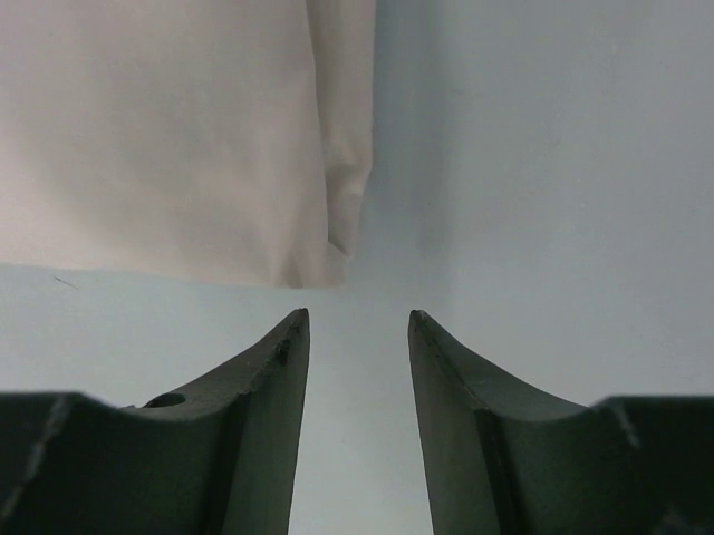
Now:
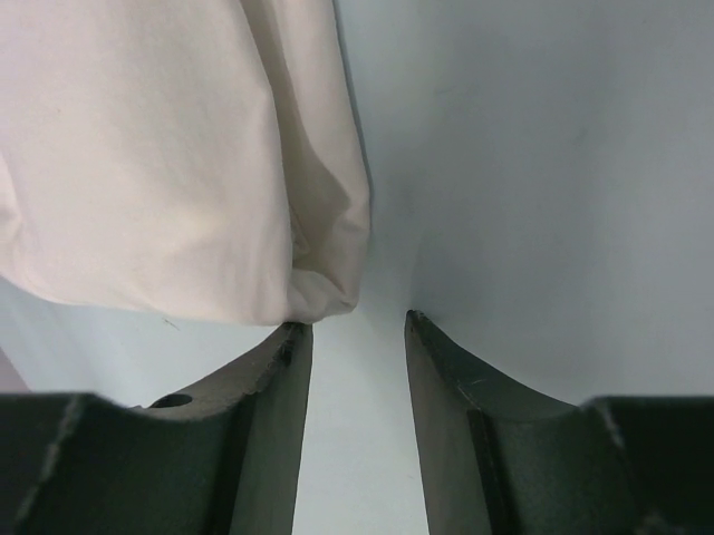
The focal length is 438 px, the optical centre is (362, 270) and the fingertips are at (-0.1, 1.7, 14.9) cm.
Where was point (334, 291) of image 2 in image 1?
[339, 256]
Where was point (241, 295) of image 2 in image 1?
[270, 258]
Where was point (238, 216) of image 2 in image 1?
[271, 178]
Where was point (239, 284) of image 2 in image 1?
[268, 247]
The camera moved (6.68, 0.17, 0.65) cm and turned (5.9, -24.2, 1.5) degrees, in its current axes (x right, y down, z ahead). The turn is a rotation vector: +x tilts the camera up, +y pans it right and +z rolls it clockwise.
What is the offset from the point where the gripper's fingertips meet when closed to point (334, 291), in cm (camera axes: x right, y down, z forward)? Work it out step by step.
Match in image 1: (339, 256)
Lens distortion: small
With the camera's turn undone = (339, 256) rotated by (-5.9, 24.2, -1.5) degrees = (532, 301)
Disparity in x = 532 − 334 = 198 px
Pixels from centre = 532 − 362 = 170 px
Depth = (focal length × move right − pixels from centre × move ahead) / disparity = (438 × 6.68 − 170 × 0.65) / 198 = (2925.84 − 110.5) / 198 = 2815.34 / 198 = 14.2 cm
Right of the camera = (x − centre x) × depth / focal length = (334 − 362) × 14.2 / 438 = -0.9 cm
Down from the camera = (y − centre y) × depth / focal length = (291 − 270) × 14.2 / 438 = 0.7 cm
Offset = (right, down, depth) − fingertips = (-0.9, 0.7, 14.2) − (-0.1, 1.7, 14.9) = (-0.8, -1.0, -0.7) cm
Between the fingers? maybe
